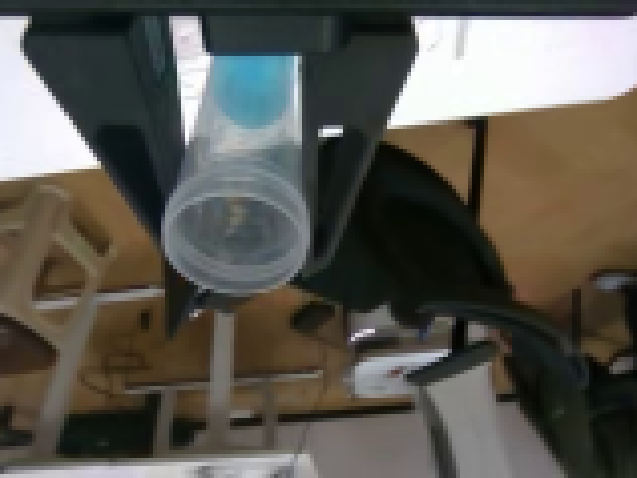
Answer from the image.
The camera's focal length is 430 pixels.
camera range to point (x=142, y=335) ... 6.6 ft
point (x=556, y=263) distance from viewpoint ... 6.0 ft
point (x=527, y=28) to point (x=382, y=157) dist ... 1.2 ft
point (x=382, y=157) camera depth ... 2.3 ft
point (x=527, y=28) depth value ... 1.1 ft
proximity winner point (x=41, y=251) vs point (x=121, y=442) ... point (x=41, y=251)
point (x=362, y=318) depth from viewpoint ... 5.8 ft
